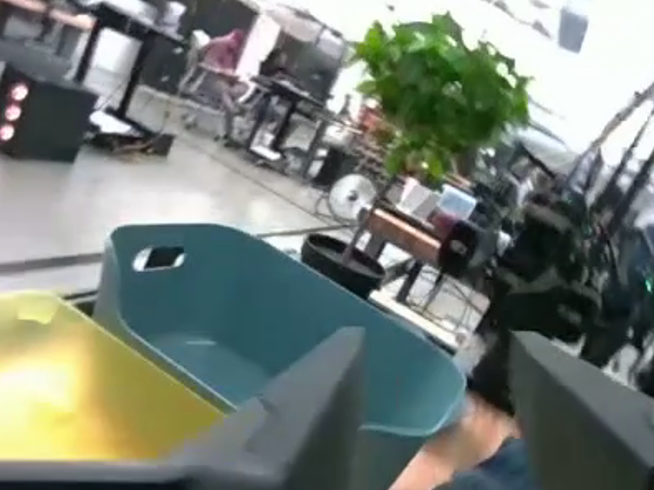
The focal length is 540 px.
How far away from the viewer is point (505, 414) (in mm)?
722

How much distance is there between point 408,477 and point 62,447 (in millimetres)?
289

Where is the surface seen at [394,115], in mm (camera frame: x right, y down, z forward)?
(87, -163, 675)

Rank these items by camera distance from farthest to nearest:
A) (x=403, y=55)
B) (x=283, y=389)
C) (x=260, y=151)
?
(x=260, y=151), (x=403, y=55), (x=283, y=389)

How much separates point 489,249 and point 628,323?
5.120 ft

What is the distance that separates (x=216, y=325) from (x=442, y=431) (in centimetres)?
28.1

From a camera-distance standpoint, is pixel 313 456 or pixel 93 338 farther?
pixel 93 338

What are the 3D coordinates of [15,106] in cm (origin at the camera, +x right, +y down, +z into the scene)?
(-183.6, -82.1, 349.3)

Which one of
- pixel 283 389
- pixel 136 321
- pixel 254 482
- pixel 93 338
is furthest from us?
pixel 136 321

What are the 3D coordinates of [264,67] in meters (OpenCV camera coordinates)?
(-0.575, -1.689, 5.288)

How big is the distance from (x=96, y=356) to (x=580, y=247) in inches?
19.69

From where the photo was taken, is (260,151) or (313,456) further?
(260,151)

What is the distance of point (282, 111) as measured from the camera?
5.294 m

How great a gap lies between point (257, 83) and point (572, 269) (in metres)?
5.050

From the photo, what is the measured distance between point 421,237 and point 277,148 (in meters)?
3.620

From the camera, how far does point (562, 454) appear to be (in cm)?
7.9

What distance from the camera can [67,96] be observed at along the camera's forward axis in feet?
12.054

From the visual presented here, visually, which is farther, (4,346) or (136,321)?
(136,321)

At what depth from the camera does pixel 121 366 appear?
383 mm

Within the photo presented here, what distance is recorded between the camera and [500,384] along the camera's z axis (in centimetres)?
73.5

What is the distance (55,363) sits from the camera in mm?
409

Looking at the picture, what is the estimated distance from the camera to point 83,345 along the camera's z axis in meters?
0.398

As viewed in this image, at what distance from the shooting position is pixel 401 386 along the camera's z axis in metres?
0.499
